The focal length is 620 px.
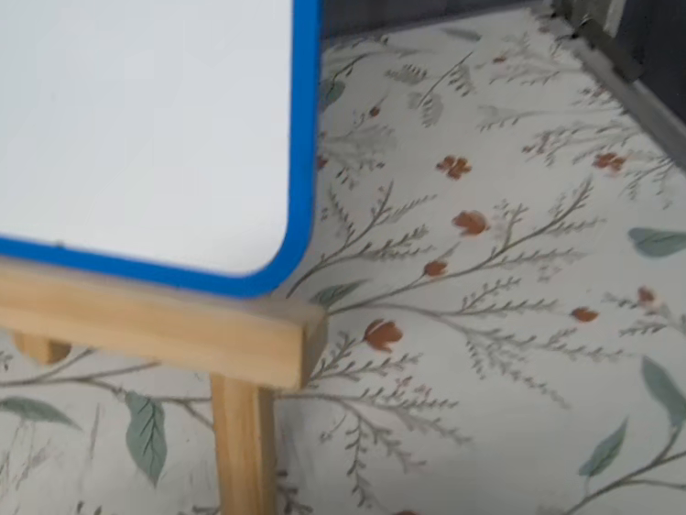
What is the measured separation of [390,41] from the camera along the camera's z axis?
0.430 meters

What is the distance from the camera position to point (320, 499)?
204mm

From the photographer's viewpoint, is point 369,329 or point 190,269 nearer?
point 190,269

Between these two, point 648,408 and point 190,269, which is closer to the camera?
point 190,269

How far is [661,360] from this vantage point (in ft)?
0.788

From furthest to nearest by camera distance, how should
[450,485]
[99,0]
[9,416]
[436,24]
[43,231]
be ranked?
[436,24], [9,416], [450,485], [43,231], [99,0]

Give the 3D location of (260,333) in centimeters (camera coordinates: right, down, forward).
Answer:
(-1.9, 1.6, 13.6)

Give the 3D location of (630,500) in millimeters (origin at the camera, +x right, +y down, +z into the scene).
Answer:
(94, 75, 202)

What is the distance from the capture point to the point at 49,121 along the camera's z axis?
14.6cm

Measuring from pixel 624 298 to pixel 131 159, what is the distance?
8.16 inches

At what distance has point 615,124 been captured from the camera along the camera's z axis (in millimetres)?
351

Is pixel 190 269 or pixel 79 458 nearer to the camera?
pixel 190 269

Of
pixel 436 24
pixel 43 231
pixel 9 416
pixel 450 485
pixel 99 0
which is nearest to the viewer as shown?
pixel 99 0

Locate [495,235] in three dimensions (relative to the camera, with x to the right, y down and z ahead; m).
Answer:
(0.069, -0.008, 0.293)

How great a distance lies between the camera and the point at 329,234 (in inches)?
11.71

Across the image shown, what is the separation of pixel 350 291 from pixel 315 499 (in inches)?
3.63

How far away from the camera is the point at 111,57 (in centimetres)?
13.9

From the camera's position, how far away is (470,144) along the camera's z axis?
1.125 feet

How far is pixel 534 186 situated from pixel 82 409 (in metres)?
0.230

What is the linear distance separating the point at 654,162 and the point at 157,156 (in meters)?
0.271

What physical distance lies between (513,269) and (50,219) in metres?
0.193

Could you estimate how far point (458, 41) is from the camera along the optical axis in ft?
1.394

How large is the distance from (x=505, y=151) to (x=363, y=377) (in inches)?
6.18
